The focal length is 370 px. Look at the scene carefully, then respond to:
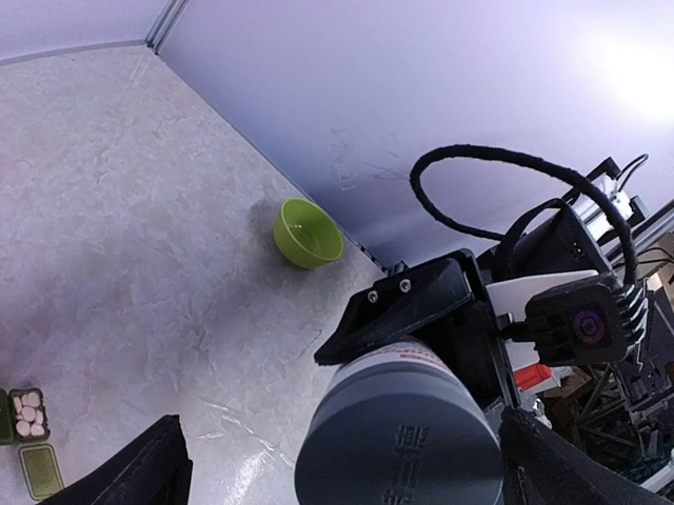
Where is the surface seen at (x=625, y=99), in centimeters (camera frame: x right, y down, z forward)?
(52.3, -28.1, 49.7)

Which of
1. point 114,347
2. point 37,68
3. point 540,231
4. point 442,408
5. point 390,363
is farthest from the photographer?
point 37,68

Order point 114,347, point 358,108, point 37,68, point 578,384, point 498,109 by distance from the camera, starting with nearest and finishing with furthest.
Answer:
point 114,347
point 37,68
point 498,109
point 358,108
point 578,384

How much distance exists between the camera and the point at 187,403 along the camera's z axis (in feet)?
1.017

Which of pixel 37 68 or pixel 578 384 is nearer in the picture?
pixel 37 68

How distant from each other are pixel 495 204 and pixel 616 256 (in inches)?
11.71

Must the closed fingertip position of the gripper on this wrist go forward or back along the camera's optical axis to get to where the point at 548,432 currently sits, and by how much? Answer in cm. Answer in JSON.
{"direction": "back", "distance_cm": 2.1}

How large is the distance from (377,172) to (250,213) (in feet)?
0.930

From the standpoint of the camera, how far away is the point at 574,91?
0.526 meters

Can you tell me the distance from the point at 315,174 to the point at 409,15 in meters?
0.362

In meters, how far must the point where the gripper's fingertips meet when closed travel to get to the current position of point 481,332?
0.104

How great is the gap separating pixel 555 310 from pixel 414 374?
92mm

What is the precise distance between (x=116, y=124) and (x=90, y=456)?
425mm

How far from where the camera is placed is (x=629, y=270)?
13.2 centimetres

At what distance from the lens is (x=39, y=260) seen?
0.898 ft

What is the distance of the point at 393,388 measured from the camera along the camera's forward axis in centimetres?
7.8

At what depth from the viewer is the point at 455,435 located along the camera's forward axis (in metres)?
0.074

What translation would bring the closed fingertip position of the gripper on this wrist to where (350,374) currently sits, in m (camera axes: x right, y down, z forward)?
(0.002, -0.016, 0.008)

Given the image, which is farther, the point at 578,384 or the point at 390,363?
the point at 578,384

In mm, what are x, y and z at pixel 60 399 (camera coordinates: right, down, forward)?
(-225, 119, 227)

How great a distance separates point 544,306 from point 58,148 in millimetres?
498

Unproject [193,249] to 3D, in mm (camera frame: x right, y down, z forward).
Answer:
(-174, -4, 425)

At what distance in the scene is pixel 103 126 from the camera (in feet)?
1.383

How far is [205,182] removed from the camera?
0.510m

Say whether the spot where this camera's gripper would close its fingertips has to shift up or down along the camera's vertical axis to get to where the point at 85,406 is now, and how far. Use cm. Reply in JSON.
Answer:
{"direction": "down", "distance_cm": 7.6}

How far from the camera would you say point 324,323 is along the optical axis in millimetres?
511

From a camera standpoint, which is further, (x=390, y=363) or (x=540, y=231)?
(x=540, y=231)
